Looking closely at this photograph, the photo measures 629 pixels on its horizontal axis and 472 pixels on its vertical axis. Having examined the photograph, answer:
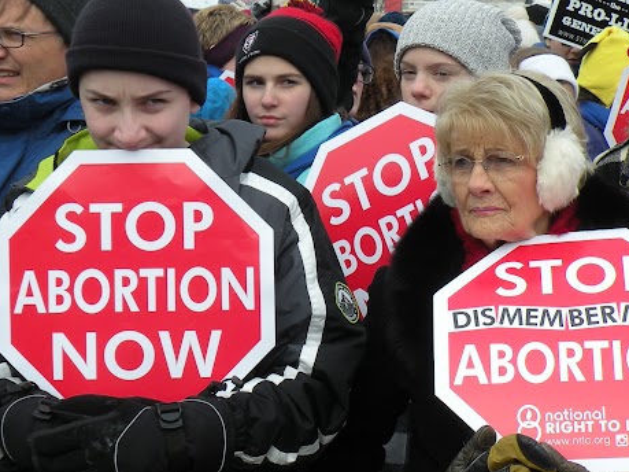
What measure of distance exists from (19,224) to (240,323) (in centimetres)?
53

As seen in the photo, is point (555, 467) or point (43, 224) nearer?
point (555, 467)

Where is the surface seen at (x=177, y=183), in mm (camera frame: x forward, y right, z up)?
(3007, -303, 116)

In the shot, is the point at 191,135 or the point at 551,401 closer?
the point at 551,401

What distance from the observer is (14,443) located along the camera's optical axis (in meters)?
2.80

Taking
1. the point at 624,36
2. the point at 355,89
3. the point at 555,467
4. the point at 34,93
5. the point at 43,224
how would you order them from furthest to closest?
1. the point at 624,36
2. the point at 355,89
3. the point at 34,93
4. the point at 43,224
5. the point at 555,467

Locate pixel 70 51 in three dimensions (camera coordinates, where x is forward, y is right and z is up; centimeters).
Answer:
(311, -55, 42)

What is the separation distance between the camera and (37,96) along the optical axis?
12.2ft

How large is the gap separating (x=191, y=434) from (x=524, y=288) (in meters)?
0.76

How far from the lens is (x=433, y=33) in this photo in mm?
4520

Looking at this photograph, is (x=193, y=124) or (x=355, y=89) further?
(x=355, y=89)

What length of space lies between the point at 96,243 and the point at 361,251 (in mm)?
1181

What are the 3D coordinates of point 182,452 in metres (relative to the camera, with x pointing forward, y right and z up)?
(2.71, -0.27, -0.44)

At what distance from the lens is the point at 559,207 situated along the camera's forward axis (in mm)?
2905

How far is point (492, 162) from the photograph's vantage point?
2.94 metres

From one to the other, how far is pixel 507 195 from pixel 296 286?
51 cm

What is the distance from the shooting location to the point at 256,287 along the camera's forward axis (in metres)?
2.97

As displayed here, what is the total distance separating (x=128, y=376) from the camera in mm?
2938

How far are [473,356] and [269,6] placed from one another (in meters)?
6.26

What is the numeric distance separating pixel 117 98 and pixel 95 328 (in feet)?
1.72

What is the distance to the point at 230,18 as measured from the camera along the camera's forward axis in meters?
6.83

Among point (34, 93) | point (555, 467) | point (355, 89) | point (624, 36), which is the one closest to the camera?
point (555, 467)

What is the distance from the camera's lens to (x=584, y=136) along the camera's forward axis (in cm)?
318
